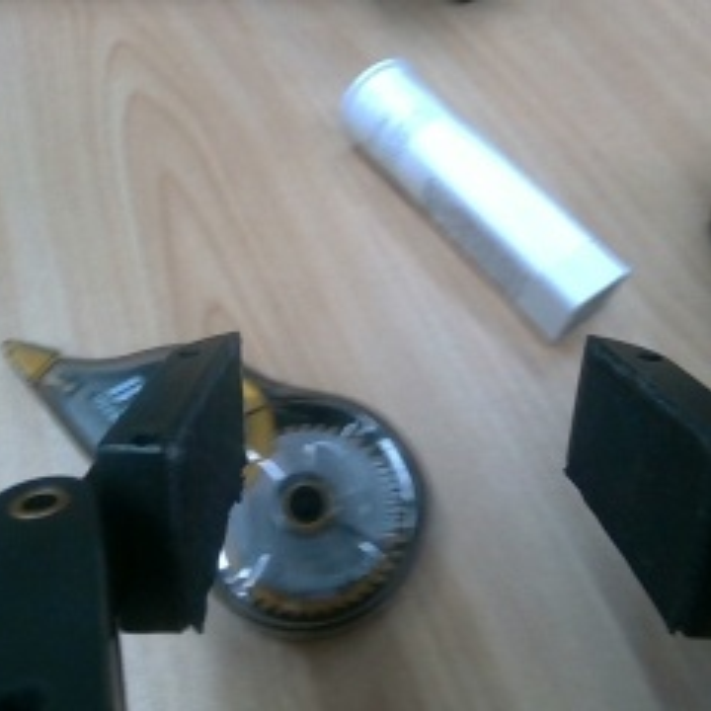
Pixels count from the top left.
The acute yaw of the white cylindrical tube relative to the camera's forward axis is 43 deg.
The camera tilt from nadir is 30 deg.
